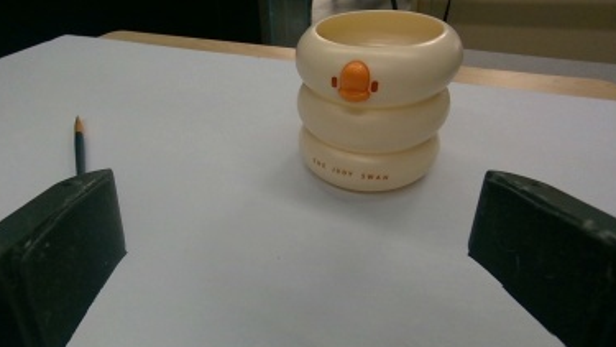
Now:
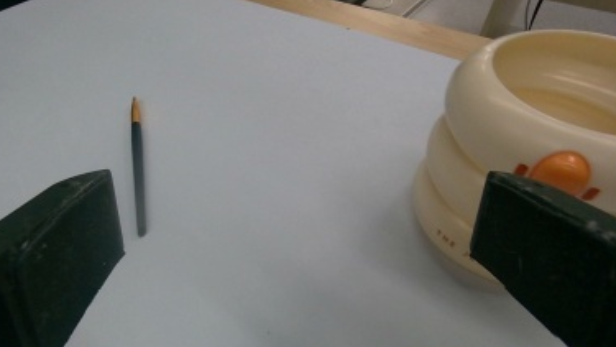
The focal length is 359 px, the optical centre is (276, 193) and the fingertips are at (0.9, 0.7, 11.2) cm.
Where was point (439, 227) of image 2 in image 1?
[313, 156]
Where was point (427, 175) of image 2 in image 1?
[304, 126]
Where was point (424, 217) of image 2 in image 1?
[306, 156]
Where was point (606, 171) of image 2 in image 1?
[380, 69]
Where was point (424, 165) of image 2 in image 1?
[302, 126]
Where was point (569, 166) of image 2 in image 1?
[359, 70]
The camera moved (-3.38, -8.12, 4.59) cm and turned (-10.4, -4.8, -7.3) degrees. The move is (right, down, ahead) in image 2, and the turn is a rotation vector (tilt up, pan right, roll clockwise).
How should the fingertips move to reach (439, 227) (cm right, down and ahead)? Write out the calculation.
Same point in image 1: (313, 156)
Lens distortion: small
With the camera's turn undone = (313, 156) rotated by (10.4, 4.8, 7.3) degrees = (355, 95)
Shift in y = 95 - 227 = -132 px
Pixels from centre = 95 - 193 = -98 px
Depth = (focal length * move down - pixels from centre * move ahead) / shift = (359 * (-8.12) - (-98) * 4.59) / (-132) = (-2915.08 - (-449.82)) / (-132) = -2465.26 / (-132) = 18.7 cm
Right of the camera = (x - centre x) * depth / focal length = (439 - 276) * 18.7 / 359 = 8.5 cm
Down from the camera = (y - centre y) * depth / focal length = (227 - 193) * 18.7 / 359 = 1.8 cm
From the fingertips = (right, down, depth) - fingertips = (8.5, 1.8, 18.7) - (0.9, 0.7, 11.2) = (7.6, 1.1, 7.5) cm
Is that point where the fingertips would close? no
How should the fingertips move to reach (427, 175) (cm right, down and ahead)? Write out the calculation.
Same point in image 1: (304, 126)
Lens distortion: small
With the camera's turn undone = (304, 126) rotated by (10.4, 4.8, 7.3) degrees = (350, 61)
Shift in y = 61 - 175 = -114 px
Pixels from centre = 61 - 193 = -132 px
Depth = (focal length * move down - pixels from centre * move ahead) / shift = (359 * (-8.12) - (-132) * 4.59) / (-114) = (-2915.08 - (-605.88)) / (-114) = -2309.2 / (-114) = 20.3 cm
Right of the camera = (x - centre x) * depth / focal length = (427 - 276) * 20.3 / 359 = 8.5 cm
Down from the camera = (y - centre y) * depth / focal length = (175 - 193) * 20.3 / 359 = -1.0 cm
From the fingertips = (right, down, depth) - fingertips = (8.5, -1.0, 20.3) - (0.9, 0.7, 11.2) = (7.6, -1.7, 9.1) cm
Is that point where the fingertips would close? no
